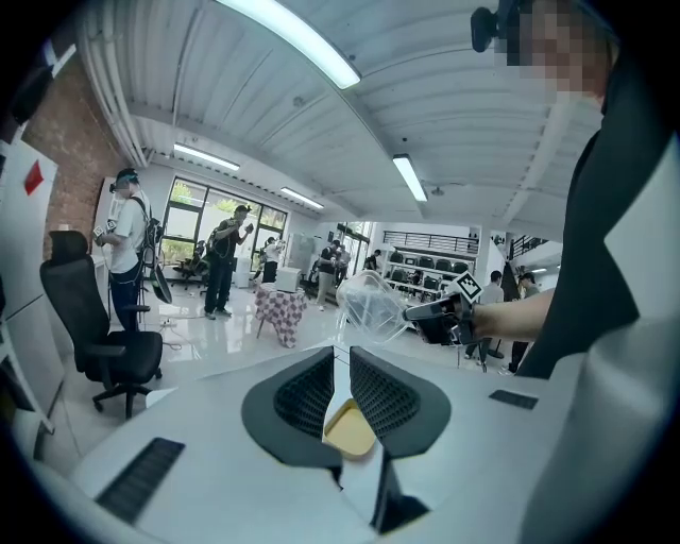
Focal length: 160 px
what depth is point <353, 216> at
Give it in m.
Approximately 5.02 meters.
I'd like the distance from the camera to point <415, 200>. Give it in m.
Approximately 3.22 meters.
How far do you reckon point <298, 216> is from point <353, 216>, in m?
Approximately 1.96 meters.
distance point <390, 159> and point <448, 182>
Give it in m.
Approximately 1.34 meters.
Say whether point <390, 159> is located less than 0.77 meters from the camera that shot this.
No.
